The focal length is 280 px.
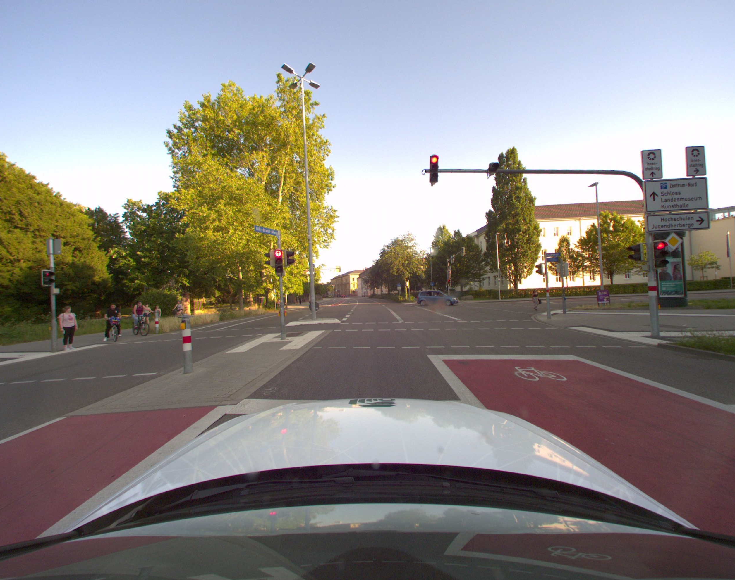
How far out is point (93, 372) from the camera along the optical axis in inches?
272

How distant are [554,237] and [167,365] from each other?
59.9m

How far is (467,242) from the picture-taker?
4536 centimetres

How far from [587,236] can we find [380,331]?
155 ft

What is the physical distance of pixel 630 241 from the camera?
37.0 meters

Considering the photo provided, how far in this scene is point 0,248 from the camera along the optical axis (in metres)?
23.7

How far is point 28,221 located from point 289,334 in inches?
1299

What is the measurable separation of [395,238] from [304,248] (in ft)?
55.9

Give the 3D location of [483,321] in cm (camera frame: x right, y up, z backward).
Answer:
(602, -162, -1464)

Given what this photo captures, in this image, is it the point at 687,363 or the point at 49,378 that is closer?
the point at 687,363

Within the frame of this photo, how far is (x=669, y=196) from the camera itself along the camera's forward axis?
8795 millimetres

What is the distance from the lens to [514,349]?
7.47 metres

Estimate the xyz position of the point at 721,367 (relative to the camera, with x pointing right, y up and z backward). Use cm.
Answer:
(698, -151, -556)

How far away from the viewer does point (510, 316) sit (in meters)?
16.8

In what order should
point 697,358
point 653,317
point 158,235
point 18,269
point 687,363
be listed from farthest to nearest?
1. point 158,235
2. point 18,269
3. point 653,317
4. point 697,358
5. point 687,363

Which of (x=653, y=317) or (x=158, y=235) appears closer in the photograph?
(x=653, y=317)

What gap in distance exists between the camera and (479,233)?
6190cm

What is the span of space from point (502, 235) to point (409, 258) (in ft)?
44.8

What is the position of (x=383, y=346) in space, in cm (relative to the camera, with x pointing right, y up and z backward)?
(45, -160, -812)

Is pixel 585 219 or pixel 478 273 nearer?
pixel 478 273

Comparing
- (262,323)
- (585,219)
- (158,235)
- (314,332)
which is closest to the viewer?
(314,332)

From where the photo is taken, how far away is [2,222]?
2668 cm

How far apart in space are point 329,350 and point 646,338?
967 centimetres
